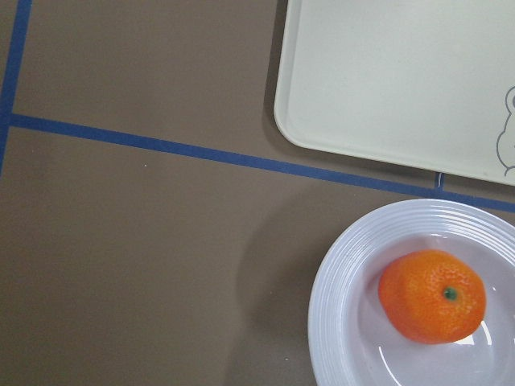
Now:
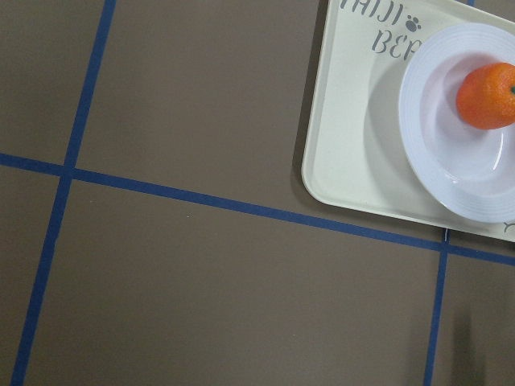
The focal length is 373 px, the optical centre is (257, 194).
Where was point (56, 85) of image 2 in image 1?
out of view
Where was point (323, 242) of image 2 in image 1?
[302, 191]
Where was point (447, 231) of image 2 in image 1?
[440, 175]
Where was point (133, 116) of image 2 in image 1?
[76, 52]
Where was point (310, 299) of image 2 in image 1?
[288, 254]
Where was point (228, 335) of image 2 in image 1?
[198, 295]
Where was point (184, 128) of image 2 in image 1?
[137, 65]
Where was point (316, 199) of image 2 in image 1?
[292, 142]
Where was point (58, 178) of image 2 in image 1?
out of view
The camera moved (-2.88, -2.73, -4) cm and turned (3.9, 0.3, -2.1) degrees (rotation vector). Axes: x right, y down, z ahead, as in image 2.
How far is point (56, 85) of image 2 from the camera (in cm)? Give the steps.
Same point in image 1: out of view, so can't triangulate
Depth by eye ~ 34.0 cm
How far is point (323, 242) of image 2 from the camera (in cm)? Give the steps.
Same point in image 1: (302, 191)
Lens distortion: small
Corrected for the turn = (302, 191) rotated by (-3.9, -0.3, 2.1) degrees = (300, 218)
Disparity in y = 218 - 242 = -24 px
Pixels from centre = 218 - 194 = 24 px
Depth = (focal length * move down - pixels from centre * move ahead) / disparity = (373 * (-2.73) - 24 * (-4)) / (-24) = (-1018.29 - (-96)) / (-24) = -922.29 / (-24) = 38.4 cm
